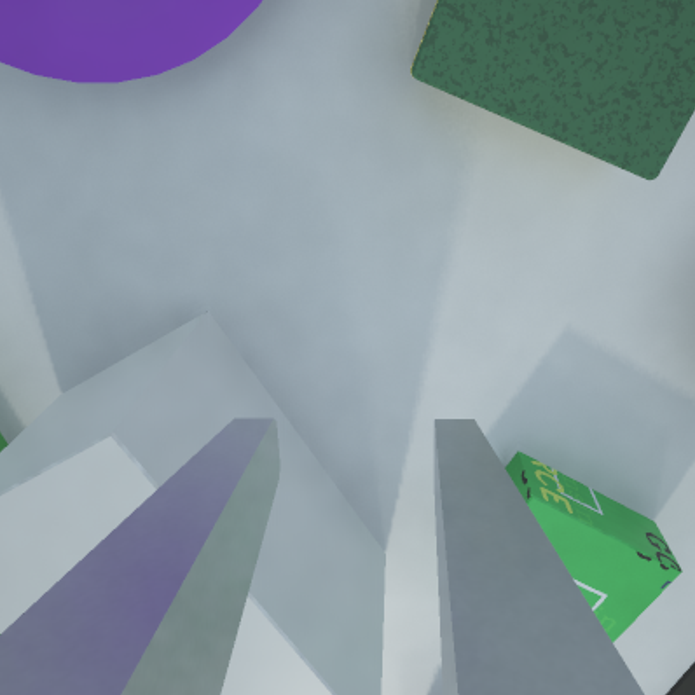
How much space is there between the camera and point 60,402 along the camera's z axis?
0.27 metres

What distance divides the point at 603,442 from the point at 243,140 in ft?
0.66

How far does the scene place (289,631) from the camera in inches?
8.22

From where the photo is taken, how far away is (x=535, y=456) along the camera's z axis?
279mm

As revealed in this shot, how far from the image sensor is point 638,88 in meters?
0.18

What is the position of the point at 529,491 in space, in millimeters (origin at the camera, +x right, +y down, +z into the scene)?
(75, 59, 252)

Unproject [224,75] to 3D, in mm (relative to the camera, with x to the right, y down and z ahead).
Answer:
(-44, -98, 221)

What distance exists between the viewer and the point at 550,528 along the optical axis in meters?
0.26

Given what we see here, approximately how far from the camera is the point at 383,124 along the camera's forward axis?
0.22 meters

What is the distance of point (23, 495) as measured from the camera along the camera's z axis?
0.620 ft

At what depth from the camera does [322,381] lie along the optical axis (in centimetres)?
27.1

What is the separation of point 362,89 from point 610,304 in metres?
0.13

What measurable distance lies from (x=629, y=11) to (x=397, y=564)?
25.6cm
